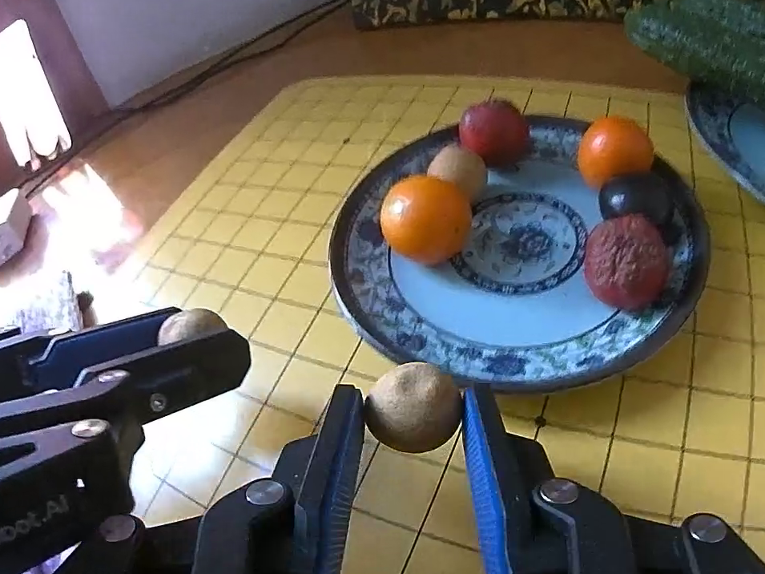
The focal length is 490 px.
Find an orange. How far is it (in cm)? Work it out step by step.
Pixel: (424, 220)
Edge pixels: (382, 204), (468, 233)
Apparent span = sqrt((468 - 382)^2 + (233 - 204)^2) = 91 px
True span: about 3.4 cm
Distance from the camera = focal length * true span / apparent span = 490 * 3.4 / 91 = 18.3 cm
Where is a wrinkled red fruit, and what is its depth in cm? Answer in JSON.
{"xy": [625, 256], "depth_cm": 14.4}
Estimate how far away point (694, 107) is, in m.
0.213
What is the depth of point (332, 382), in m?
0.171
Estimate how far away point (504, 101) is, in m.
0.206
